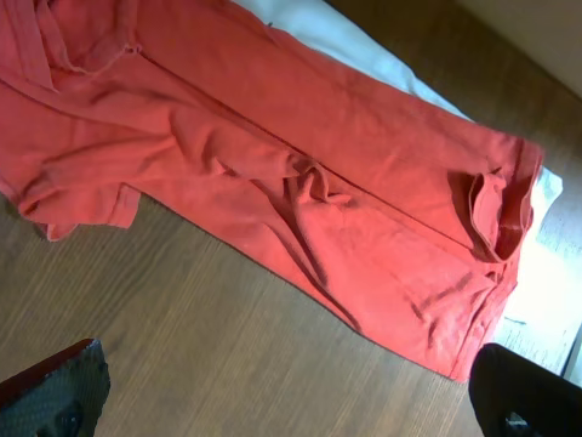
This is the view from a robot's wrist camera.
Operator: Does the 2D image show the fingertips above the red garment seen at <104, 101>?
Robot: no
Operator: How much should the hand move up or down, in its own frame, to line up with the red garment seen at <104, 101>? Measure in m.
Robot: up 0.031 metres
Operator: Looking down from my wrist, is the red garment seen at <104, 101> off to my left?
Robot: yes
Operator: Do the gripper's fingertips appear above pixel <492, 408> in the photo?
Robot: yes
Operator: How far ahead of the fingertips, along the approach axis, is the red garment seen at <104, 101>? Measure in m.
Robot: 0.207 metres
